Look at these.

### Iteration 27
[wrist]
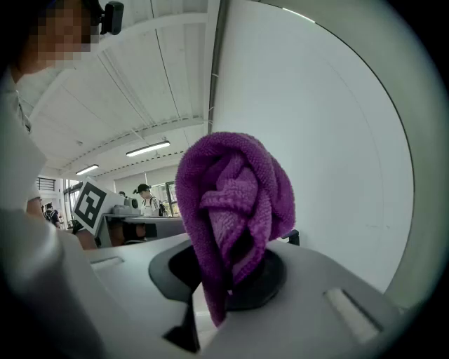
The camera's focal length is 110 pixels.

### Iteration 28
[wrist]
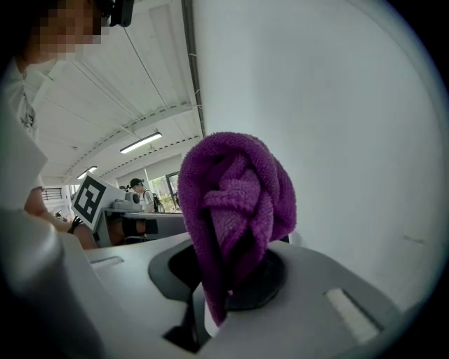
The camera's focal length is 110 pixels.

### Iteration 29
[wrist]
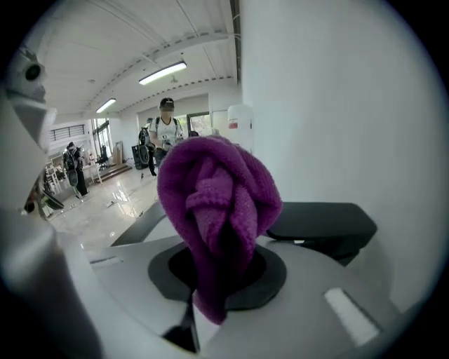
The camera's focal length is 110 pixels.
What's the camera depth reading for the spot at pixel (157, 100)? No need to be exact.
141 inches
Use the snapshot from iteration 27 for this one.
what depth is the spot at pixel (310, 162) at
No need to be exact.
16 inches
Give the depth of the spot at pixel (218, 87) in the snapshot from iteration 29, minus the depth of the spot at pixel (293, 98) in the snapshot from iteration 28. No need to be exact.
117 inches
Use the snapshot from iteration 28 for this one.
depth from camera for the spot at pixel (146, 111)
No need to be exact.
70 inches
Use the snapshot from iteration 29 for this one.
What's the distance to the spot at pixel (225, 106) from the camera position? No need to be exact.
136 inches
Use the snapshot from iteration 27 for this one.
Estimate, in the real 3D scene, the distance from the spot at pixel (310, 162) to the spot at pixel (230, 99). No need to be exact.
46 inches
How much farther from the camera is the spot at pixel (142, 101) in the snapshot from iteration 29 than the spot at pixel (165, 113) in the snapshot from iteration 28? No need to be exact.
63 inches
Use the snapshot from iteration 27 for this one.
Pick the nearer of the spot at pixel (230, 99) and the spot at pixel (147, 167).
the spot at pixel (230, 99)
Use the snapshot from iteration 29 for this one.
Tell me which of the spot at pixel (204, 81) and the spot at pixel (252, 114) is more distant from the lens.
the spot at pixel (204, 81)
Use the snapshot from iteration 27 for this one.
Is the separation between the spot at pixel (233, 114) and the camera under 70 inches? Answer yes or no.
yes
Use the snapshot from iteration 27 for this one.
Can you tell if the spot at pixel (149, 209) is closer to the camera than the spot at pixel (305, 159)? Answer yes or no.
no
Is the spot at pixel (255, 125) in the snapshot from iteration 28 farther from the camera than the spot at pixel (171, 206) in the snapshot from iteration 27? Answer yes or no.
no
